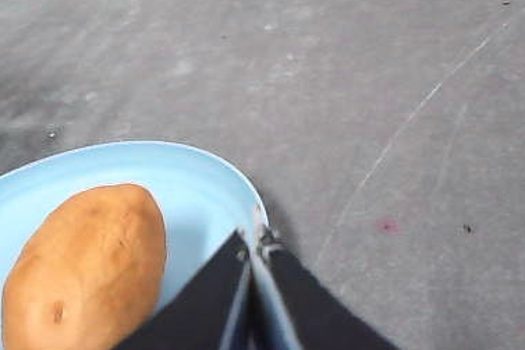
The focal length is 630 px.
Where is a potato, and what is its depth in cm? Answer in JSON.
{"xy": [82, 283], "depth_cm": 24.1}
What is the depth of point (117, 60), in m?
0.531
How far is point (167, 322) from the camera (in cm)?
8.9
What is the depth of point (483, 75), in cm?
40.1
